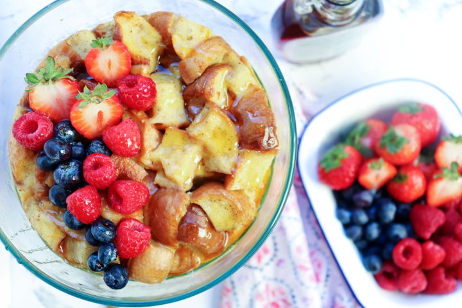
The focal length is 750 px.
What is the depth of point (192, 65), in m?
0.430
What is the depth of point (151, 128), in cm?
42.2
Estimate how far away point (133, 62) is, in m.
0.435
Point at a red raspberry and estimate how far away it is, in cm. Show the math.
Pixel: (128, 196)
Endpoints: (108, 197), (149, 194)
Apparent size = √((149 − 108)² + (197 − 194)²) = 41 px
Real size ≈ 2.2 cm
Depth = focal length × real size / apparent size = 750 × 2.2 / 41 = 40.2 cm
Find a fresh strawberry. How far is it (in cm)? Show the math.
Pixel: (52, 90)
Endpoints: (45, 60), (59, 120)
Apparent size = √((59 − 45)² + (120 − 60)²) = 62 px
Real size ≈ 3.5 cm
Depth = focal length × real size / apparent size = 750 × 3.5 / 62 = 42.3 cm
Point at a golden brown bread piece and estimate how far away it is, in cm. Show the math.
Pixel: (255, 121)
Endpoints: (249, 92), (262, 149)
Apparent size = √((262 − 249)² + (149 − 92)²) = 58 px
Real size ≈ 3.3 cm
Depth = focal length × real size / apparent size = 750 × 3.3 / 58 = 42.7 cm
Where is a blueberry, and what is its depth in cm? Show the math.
Pixel: (69, 174)
Endpoints: (54, 180), (82, 168)
Apparent size = √((82 − 54)² + (180 − 168)²) = 30 px
Real size ≈ 1.6 cm
Depth = focal length × real size / apparent size = 750 × 1.6 / 30 = 40.0 cm
